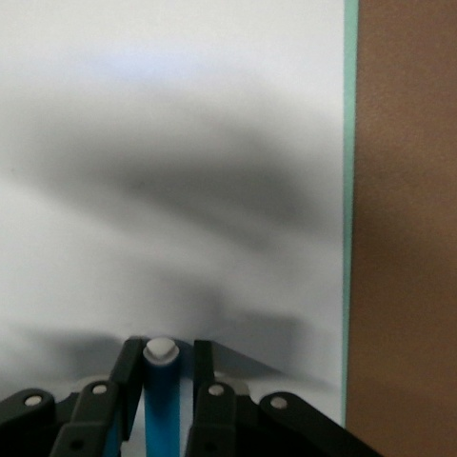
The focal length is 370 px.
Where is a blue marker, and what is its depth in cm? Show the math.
Location: (162, 352)
Endpoints: (145, 397), (179, 397)
Span in the image = 179 − 145 = 34 px
Physical span ≈ 1.4 cm
Depth = focal length × physical span / span in the image = 370 × 1.4 / 34 = 15.2 cm
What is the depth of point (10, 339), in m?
0.166
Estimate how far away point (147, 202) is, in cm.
14.5
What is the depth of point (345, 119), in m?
0.132
